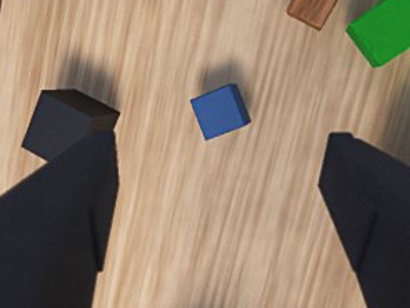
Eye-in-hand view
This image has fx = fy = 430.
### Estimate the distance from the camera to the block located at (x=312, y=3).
0.28 m.

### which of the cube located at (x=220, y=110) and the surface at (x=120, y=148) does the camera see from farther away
The surface at (x=120, y=148).

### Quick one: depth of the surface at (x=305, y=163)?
0.33 m.

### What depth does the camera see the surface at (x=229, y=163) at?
0.34 m.

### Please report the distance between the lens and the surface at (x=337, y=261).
0.34 m.

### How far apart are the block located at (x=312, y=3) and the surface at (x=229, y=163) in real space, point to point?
0.13 m.

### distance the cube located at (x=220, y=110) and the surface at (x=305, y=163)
0.08 m.

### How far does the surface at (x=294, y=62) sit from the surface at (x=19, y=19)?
0.24 m.

